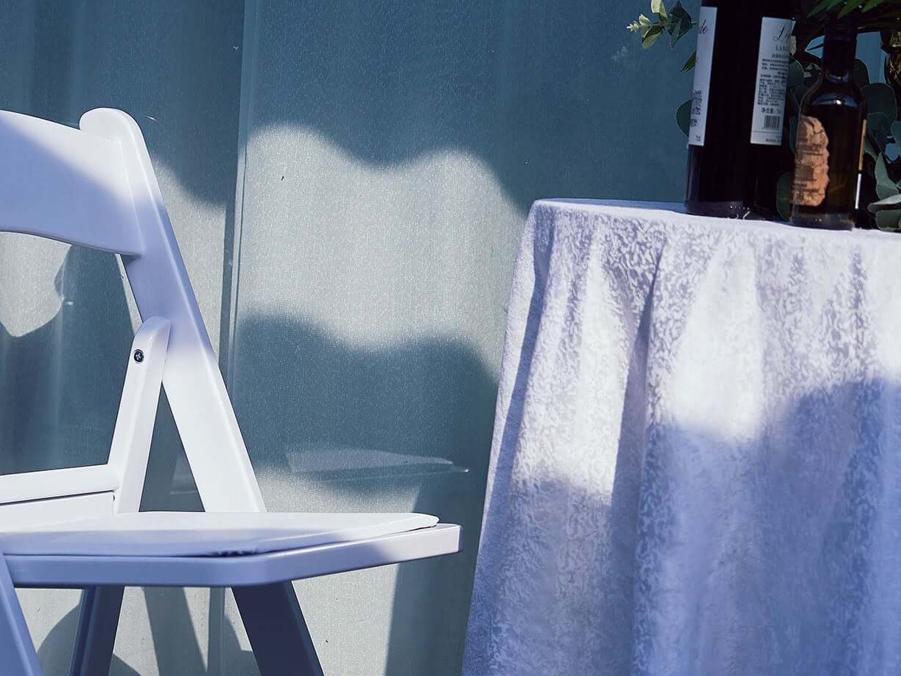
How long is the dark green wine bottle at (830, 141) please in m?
Roughly 0.15 m at its longest.
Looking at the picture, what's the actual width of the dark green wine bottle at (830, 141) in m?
roughly 0.05 m
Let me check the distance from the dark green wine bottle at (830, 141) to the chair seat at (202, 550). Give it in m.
Around 0.57 m.
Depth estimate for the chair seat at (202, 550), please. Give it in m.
The depth is 1.80 m.
